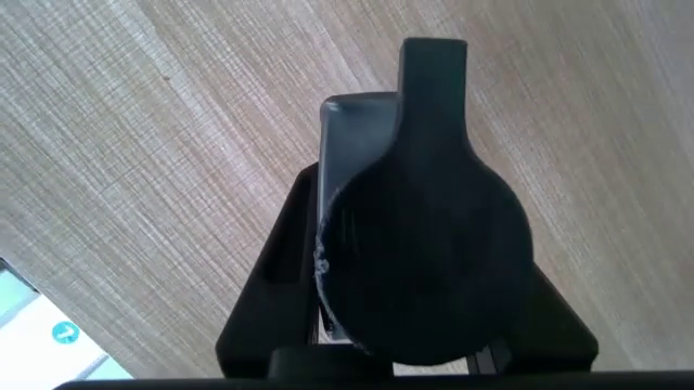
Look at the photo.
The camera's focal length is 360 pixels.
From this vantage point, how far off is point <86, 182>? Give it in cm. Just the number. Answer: 18.4
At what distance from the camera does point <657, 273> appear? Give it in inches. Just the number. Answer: 10.2
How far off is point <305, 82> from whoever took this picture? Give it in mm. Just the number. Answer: 195
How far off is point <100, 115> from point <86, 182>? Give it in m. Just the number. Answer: 0.036
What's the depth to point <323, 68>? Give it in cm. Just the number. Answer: 19.6
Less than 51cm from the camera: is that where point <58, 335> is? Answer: No.
